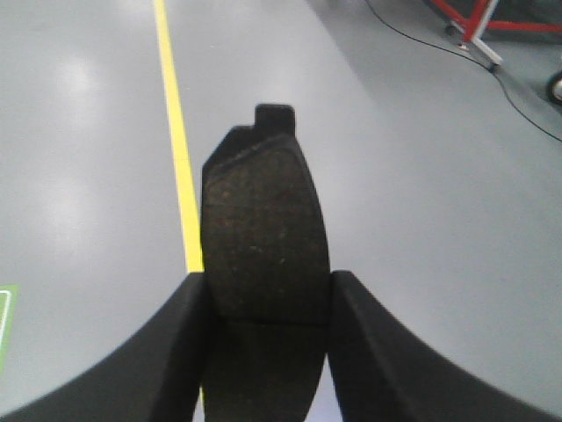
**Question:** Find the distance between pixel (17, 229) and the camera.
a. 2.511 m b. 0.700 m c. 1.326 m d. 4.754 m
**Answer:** c

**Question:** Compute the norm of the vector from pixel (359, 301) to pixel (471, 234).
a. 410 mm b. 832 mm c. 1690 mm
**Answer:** c

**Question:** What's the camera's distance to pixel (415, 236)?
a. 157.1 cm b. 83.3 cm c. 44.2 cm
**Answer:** a

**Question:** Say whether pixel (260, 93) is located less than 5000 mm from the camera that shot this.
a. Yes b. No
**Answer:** a

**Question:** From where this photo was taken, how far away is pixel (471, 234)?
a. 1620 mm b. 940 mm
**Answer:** a

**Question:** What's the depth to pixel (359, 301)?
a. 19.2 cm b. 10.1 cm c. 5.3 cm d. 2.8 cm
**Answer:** b

